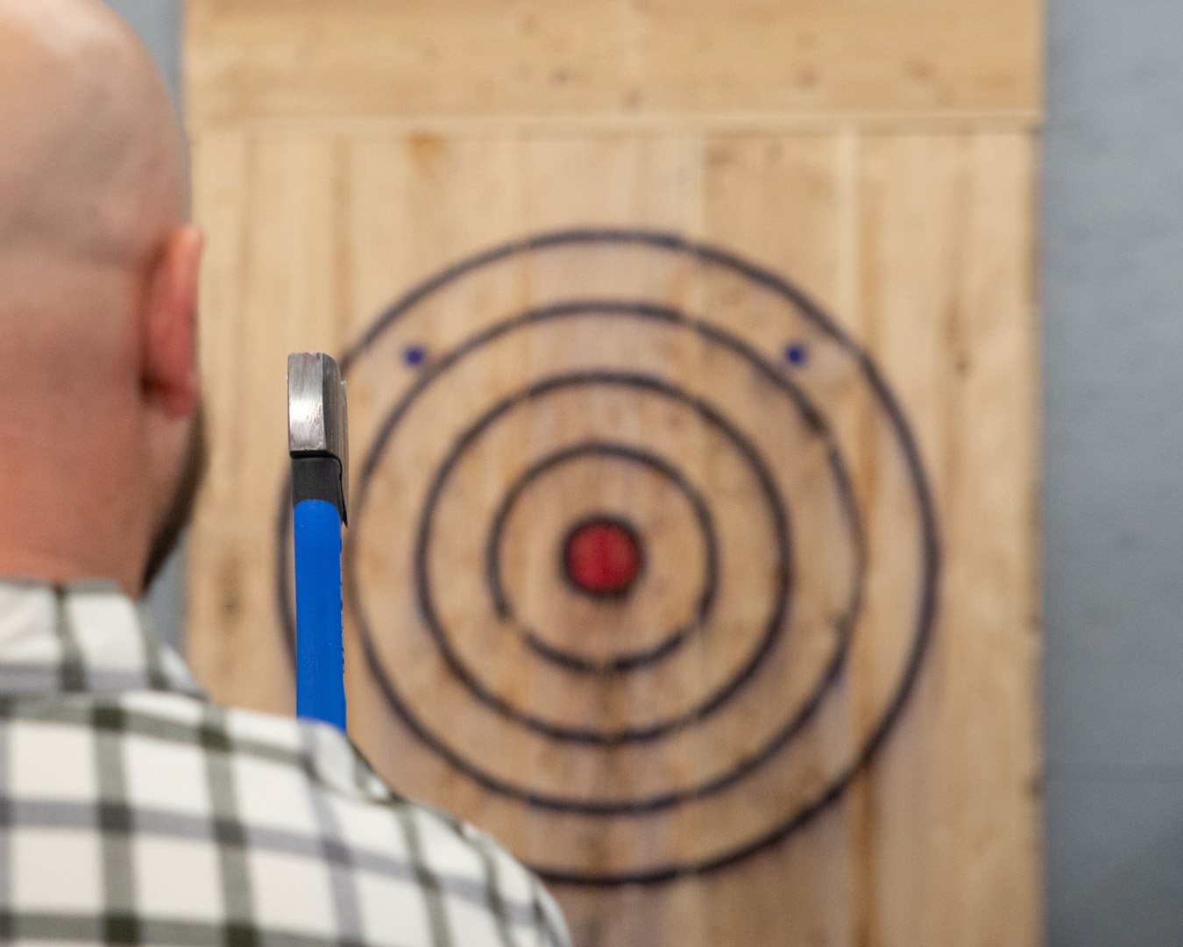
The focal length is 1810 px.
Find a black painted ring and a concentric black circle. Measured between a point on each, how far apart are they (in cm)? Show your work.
Black painted ring: pixel (787, 736), depth ≈ 250.1 cm
Concentric black circle: pixel (587, 378), depth ≈ 253.3 cm
Offset across the image ≈ 56.7 cm
Depth offset = 253.3 - 250.1 = 3.2 cm
Total distance = sqrt(offset across the image^2 + depth offset^2) = sqrt(56.7^2 + 3.2^2) = 56.8 cm
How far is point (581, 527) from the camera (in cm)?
252.3
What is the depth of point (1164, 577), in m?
2.536
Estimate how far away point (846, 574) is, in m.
2.507
